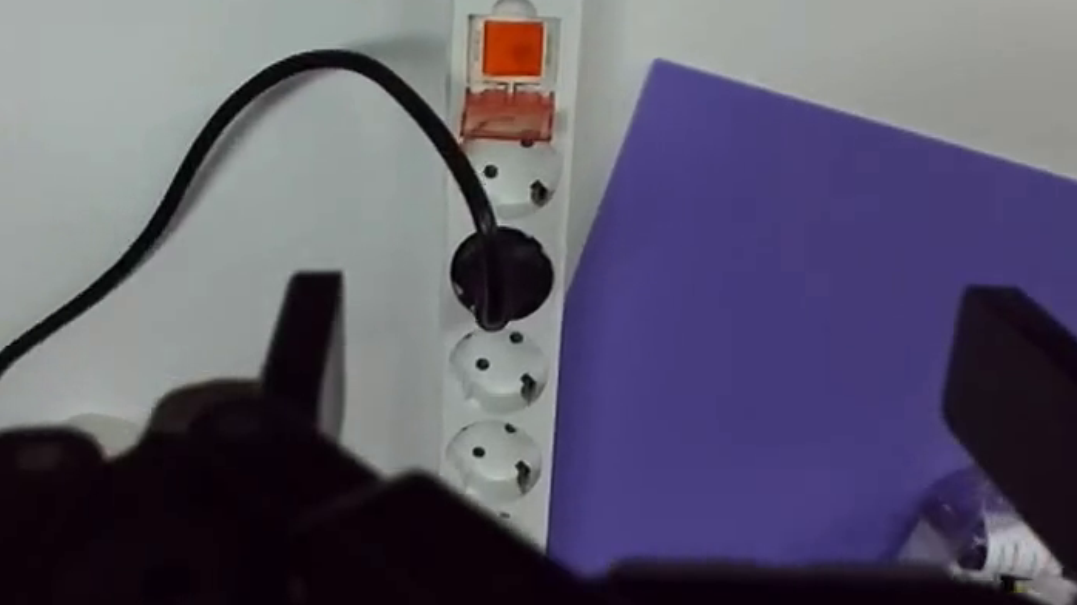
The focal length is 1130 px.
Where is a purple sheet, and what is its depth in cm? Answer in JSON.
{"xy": [801, 226], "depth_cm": 46.2}
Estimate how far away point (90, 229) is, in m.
0.491
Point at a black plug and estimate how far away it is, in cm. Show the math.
Position in the image: (528, 264)
Edges: (454, 293), (547, 255)
Apparent size = √((547 − 454)² + (293 − 255)²) = 100 px
Actual size ≈ 3.9 cm
Distance from the camera = focal length × actual size ÷ apparent size = 1130 × 3.9 ÷ 100 = 44.1 cm
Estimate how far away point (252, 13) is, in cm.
45.2
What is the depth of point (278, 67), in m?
0.418
